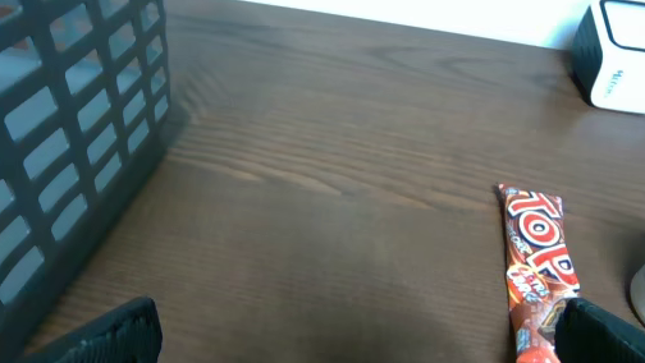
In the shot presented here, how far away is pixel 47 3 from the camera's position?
0.173m

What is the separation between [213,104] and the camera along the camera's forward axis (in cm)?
40.3

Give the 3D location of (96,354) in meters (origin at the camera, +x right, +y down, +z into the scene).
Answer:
(-0.041, 0.031, 0.079)

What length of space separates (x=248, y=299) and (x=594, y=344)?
0.684ft

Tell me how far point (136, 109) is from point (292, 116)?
154 millimetres

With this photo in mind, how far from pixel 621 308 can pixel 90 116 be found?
1.114 ft

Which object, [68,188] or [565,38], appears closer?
[68,188]

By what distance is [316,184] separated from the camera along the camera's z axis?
1.087ft

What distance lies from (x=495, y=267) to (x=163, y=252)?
22.3 centimetres

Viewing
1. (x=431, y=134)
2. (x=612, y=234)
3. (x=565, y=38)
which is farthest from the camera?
(x=565, y=38)

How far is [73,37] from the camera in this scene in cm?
20.0

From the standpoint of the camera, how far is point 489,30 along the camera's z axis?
0.549 m

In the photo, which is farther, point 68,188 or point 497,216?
point 497,216

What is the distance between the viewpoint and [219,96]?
413 millimetres

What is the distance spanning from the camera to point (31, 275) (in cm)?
21.1

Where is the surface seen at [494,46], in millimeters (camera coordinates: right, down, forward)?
(230, -180, 534)

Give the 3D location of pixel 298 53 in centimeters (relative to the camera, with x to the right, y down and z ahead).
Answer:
(-2.7, -15.1, 48.9)

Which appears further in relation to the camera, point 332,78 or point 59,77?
point 332,78

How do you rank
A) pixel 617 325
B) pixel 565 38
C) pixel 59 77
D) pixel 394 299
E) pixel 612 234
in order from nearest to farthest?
pixel 617 325 → pixel 59 77 → pixel 394 299 → pixel 612 234 → pixel 565 38

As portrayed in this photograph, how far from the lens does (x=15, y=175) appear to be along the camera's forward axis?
0.180 metres

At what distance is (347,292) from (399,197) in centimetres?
9.6

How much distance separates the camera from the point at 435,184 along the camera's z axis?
1.107 ft

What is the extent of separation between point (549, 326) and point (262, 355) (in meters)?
0.160
